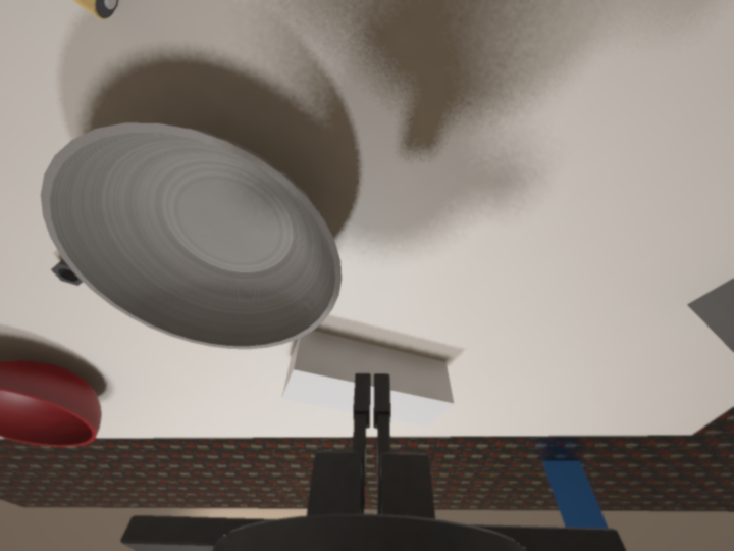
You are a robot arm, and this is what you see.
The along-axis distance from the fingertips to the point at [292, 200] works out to 6.8cm.
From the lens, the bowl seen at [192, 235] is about 18.1cm away.
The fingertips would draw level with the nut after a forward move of 7.7cm.
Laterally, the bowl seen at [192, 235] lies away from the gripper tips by 10.2cm left.
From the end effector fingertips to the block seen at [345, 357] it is 10.7cm.
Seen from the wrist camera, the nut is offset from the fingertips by 19.0cm left.
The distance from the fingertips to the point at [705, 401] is 36.5cm.
